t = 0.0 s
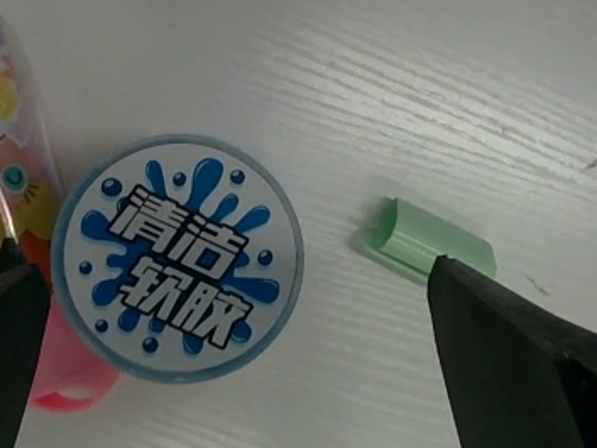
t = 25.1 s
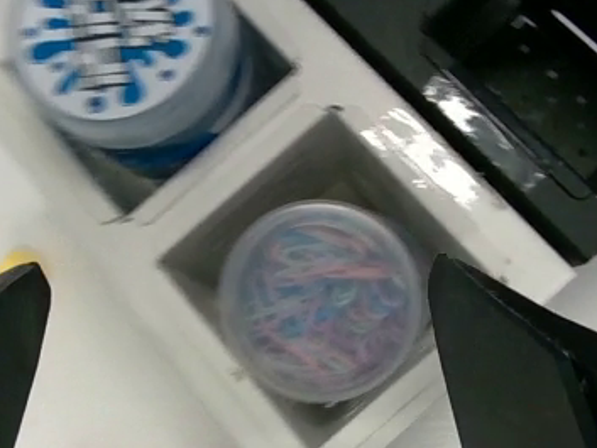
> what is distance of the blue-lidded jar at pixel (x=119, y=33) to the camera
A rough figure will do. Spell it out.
Eighteen centimetres.
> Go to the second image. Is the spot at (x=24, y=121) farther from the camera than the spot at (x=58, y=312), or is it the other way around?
The spot at (x=58, y=312).
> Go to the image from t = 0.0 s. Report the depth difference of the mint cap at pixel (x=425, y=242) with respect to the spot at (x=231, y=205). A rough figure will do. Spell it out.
Six centimetres.
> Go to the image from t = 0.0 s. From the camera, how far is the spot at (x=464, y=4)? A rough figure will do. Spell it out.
Twenty-three centimetres.
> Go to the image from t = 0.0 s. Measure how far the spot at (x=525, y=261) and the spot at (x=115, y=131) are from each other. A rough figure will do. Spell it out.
Fifteen centimetres.
